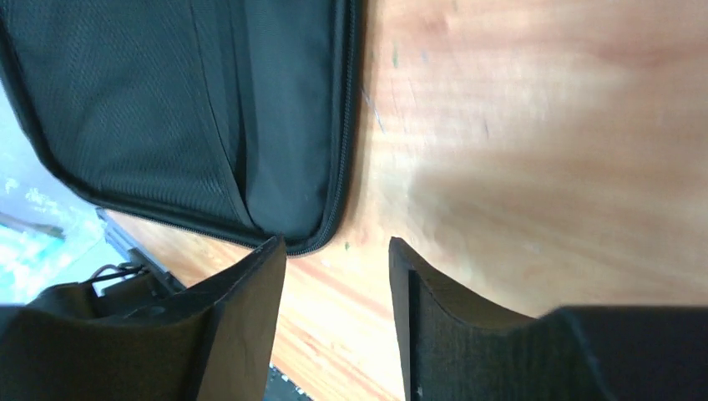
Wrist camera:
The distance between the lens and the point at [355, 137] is 0.168 m.
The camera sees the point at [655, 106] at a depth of 0.092 m.
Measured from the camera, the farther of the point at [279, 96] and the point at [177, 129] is the point at [177, 129].
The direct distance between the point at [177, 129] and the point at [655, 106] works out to 0.200 m.
